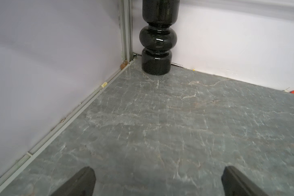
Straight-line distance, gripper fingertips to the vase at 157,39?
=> I estimate 307 millimetres.
